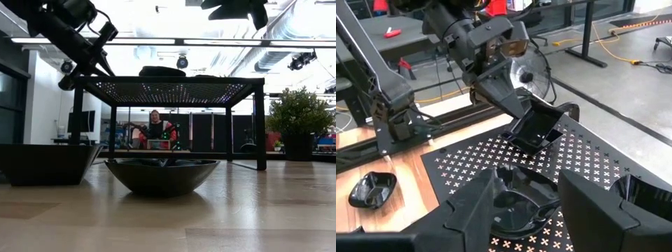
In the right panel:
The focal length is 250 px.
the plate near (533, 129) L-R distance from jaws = right by 25 millimeters
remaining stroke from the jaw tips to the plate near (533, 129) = 218 millimeters
